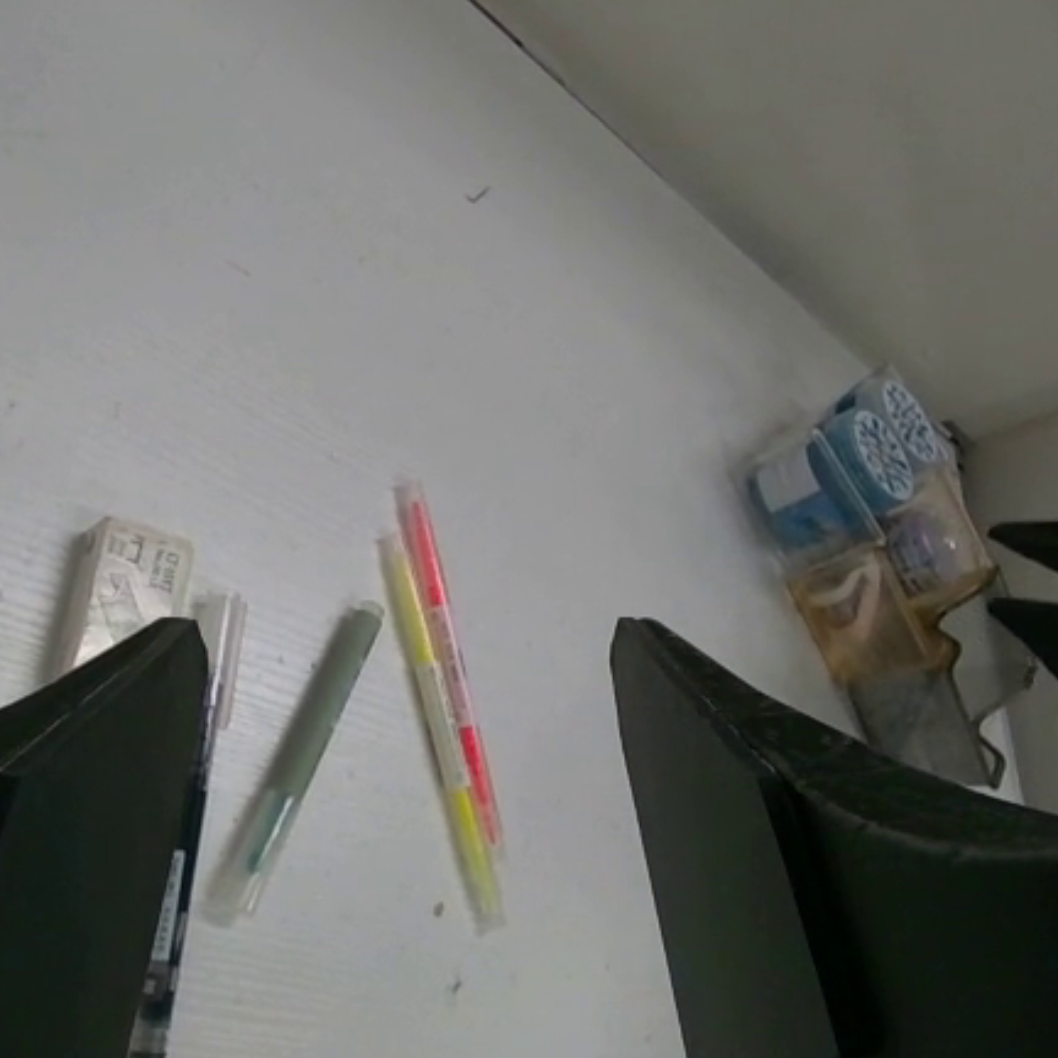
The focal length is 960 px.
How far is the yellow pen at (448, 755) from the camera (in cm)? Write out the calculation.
True size: about 15.3 cm
Opposite edges: (388, 535), (495, 927)
Apparent size = sqrt((495 - 388)^2 + (927 - 535)^2) = 406 px
Depth = focal length * true size / apparent size = 960 * 15.3 / 406 = 36.2 cm
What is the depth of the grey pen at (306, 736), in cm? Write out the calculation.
True size: about 11.7 cm
Opposite edges: (224, 919), (368, 602)
Apparent size = sqrt((368 - 224)^2 + (919 - 602)^2) = 348 px
Depth = focal length * true size / apparent size = 960 * 11.7 / 348 = 32.3 cm
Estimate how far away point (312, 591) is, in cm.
34.7
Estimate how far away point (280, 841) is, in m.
0.304
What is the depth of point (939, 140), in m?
0.626
